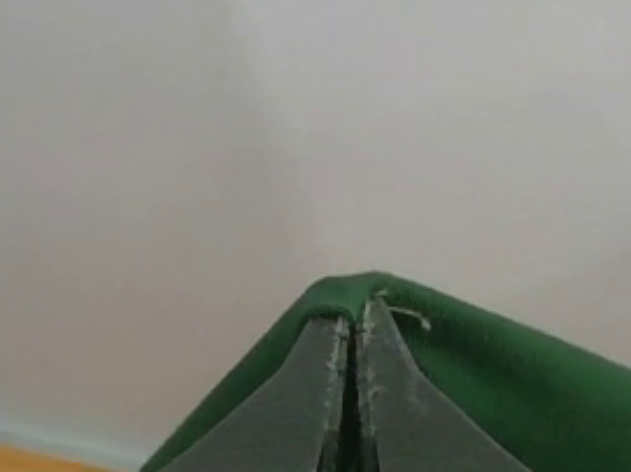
(1) Pixel (36,312) is how far from the camera? No need to be exact.
Solution: It's about 0.93 meters away.
(2) I'm trying to figure out how much farther back pixel (180,122) is than pixel (599,401). Any idea? No need to be exact.
Solution: Approximately 0.67 meters.
(3) What's the depth to pixel (152,329)? No need to be exact.
Solution: Somewhere near 0.94 meters.
(4) At what distance from the camera does pixel (299,184) appear? No need to be exact.
Solution: Roughly 0.86 meters from the viewpoint.
(5) What's the depth of pixel (504,203) in this frame? No need to be exact.
Solution: Its depth is about 0.87 meters.
